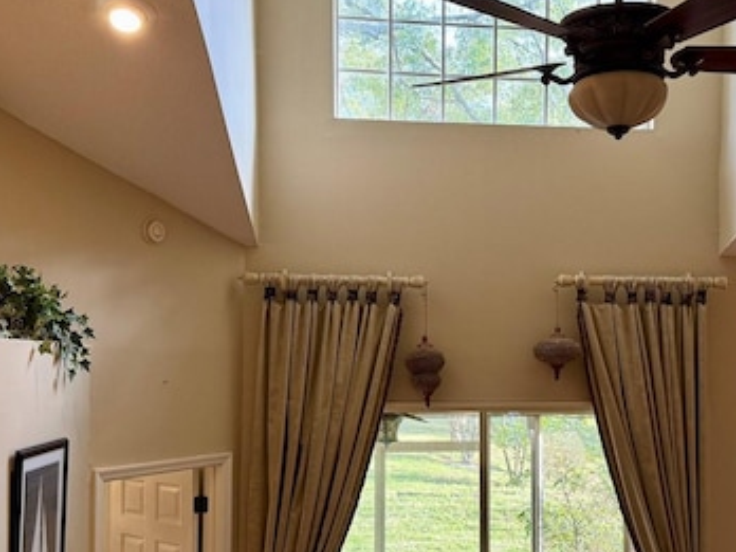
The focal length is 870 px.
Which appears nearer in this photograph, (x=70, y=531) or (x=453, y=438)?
(x=70, y=531)

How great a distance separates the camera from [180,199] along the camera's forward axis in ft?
14.3

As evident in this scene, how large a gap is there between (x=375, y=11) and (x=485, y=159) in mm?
1046

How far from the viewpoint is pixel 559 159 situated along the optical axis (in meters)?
4.87

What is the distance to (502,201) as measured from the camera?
15.9 ft

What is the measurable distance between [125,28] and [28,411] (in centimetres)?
136

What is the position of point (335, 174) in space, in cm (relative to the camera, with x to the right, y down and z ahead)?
(-17, -55, 485)

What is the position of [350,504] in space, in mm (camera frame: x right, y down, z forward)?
(-92, 1211, 4590)

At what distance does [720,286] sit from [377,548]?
95.1 inches

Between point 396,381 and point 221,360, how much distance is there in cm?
94

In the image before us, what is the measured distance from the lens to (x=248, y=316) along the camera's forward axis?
4739mm

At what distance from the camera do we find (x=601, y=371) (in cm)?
463

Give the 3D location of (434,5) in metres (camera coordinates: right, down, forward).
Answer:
(0.39, -1.53, 5.03)

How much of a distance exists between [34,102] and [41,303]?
2.86ft

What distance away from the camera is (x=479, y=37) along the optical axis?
5.04 m

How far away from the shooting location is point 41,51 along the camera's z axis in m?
3.26

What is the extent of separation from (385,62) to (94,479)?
269cm

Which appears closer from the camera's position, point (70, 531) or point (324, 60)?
point (70, 531)

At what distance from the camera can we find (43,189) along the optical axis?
13.6 ft

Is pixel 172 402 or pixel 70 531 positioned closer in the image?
pixel 70 531

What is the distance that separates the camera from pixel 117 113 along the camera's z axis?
142 inches
